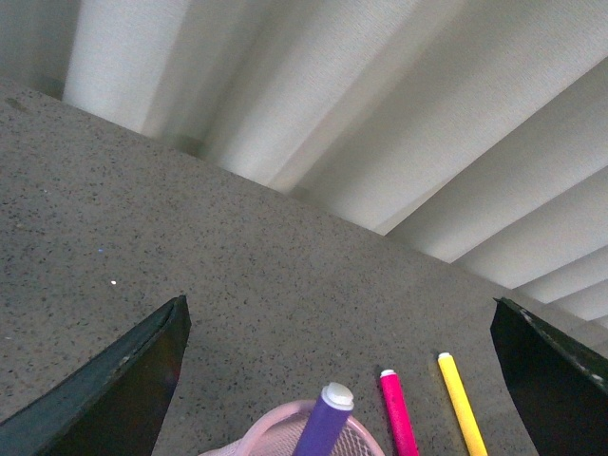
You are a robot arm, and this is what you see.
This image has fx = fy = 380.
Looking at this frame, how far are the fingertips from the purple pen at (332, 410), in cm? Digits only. 5.7
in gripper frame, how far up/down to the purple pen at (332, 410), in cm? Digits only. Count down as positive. 5.6
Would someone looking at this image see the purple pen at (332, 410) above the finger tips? no
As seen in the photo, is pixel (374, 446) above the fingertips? no
